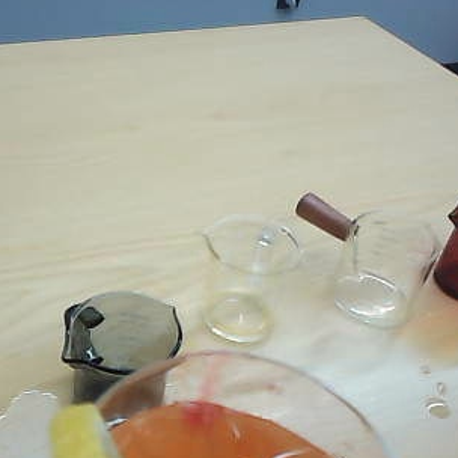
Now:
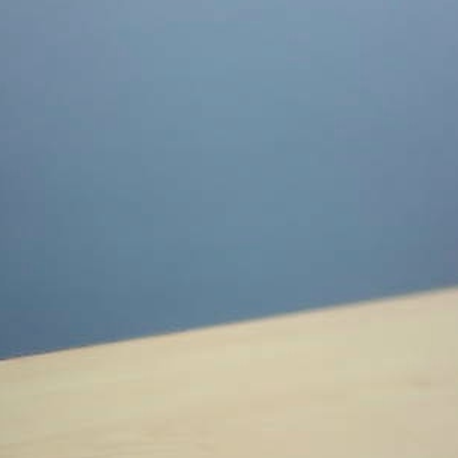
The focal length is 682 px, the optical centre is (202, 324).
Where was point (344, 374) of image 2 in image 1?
[132, 100]
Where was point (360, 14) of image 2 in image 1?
out of view
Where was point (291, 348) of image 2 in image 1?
[66, 70]
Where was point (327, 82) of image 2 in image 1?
out of view
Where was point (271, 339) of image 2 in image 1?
[40, 59]
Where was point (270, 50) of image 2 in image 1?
out of view
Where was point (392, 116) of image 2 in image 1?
out of view
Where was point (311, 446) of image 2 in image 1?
[98, 176]
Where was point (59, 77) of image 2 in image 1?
out of view
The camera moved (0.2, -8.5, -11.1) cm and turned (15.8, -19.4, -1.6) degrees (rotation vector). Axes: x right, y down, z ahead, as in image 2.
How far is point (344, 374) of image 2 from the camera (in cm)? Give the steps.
Match in image 1: (132, 100)
Lens distortion: small
Without the rotation = (132, 100) rotated by (-15.8, 19.4, 1.6) degrees = (369, 296)
Shift in y = 296 − 374 = -78 px
Pixels from centre = 296 − 324 = -28 px
Depth = (focal length × move down − pixels from centre × move ahead) / shift = (682 × (-8.5) − (-28) × (-11.1)) / (-78) = (-5797 − 310.8) / (-78) = -6107.8 / (-78) = 78.3 cm
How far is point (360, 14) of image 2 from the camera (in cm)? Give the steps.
Match in image 1: out of view, so can't triangulate
Depth by eye ≈ 176.2 cm
